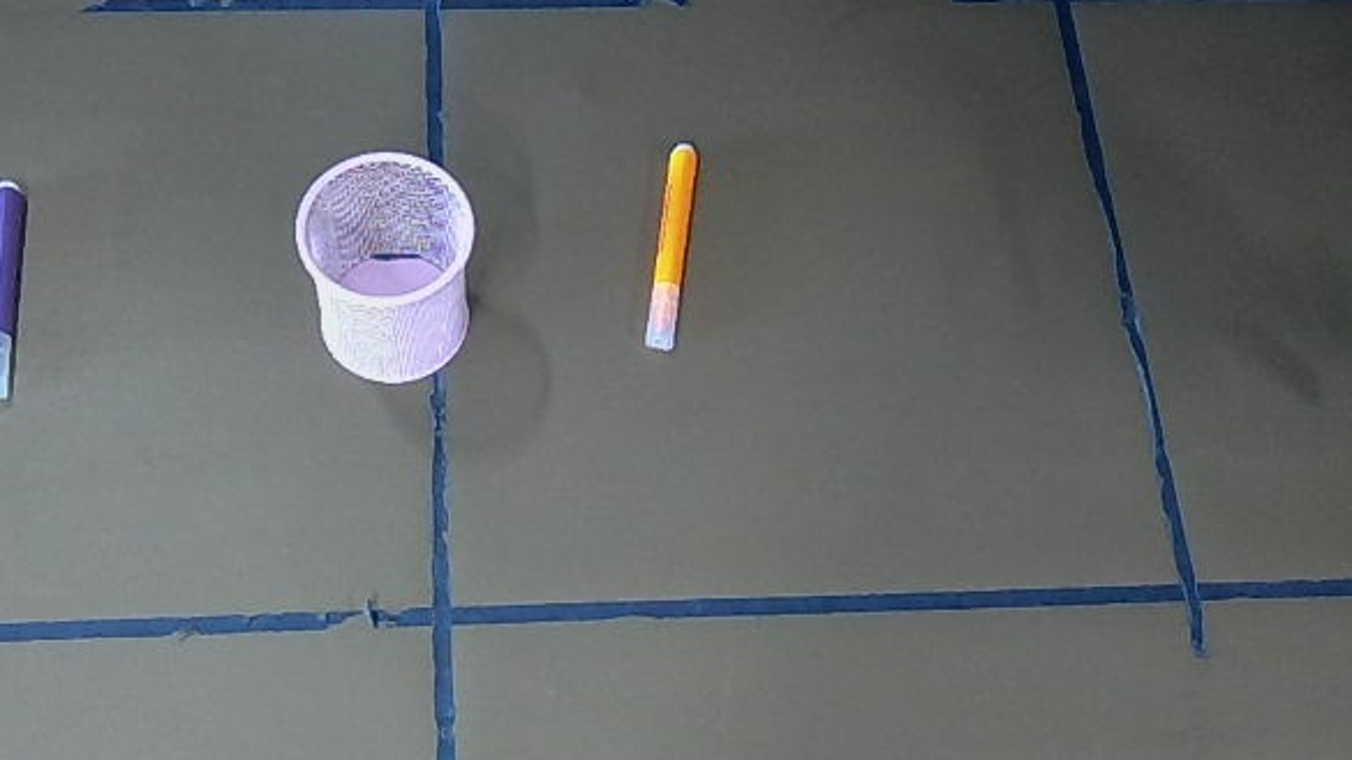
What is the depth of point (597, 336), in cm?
90.4
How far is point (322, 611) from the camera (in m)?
0.834
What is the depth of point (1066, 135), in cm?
98.0
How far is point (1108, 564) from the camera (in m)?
0.867
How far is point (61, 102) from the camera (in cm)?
95.6
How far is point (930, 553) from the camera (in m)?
0.863
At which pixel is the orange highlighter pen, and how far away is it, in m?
(680, 174), 0.945 m
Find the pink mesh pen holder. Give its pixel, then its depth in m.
(384, 236), 0.911 m
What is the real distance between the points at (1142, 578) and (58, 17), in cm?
71.5
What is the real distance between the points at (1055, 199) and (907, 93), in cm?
11.1
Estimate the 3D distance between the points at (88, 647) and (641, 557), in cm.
29.1
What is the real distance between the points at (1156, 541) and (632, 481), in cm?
29.0
